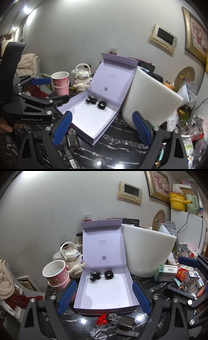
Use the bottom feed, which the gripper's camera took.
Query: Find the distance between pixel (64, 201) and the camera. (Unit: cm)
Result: From the viewpoint of this photo, pixel (64, 201) is 40.6cm away.
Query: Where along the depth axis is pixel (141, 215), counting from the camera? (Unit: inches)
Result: Pixel (141, 215) lies at roughly 23.8in from the camera.
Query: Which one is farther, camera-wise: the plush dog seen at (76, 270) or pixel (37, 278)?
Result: For the plush dog seen at (76, 270) versus pixel (37, 278), the deeper object is pixel (37, 278).
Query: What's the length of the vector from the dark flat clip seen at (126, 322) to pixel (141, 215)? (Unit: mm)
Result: The straight-line distance between the dark flat clip seen at (126, 322) and pixel (141, 215) is 790mm.
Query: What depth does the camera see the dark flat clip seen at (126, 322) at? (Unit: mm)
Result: The camera is separated from the dark flat clip seen at (126, 322) by 171mm.
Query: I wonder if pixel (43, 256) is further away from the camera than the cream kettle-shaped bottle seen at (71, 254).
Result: yes
